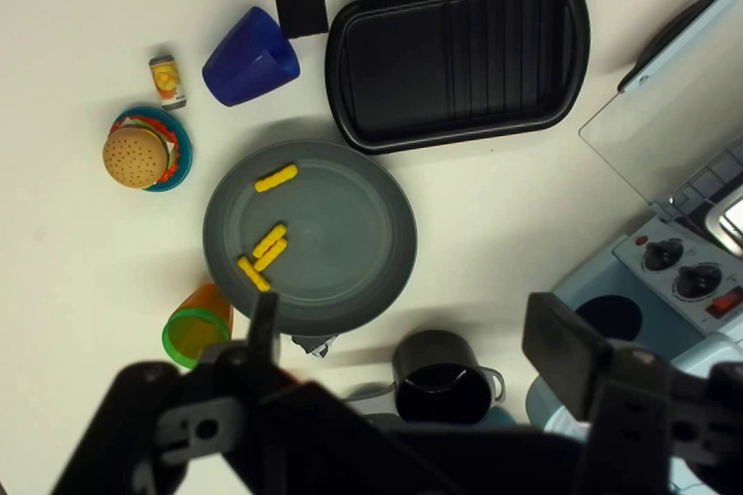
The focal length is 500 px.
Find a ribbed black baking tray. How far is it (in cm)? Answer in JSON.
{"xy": [399, 69], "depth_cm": 54.0}
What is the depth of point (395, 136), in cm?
55.8
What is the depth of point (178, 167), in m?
0.587
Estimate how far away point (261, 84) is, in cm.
50.0
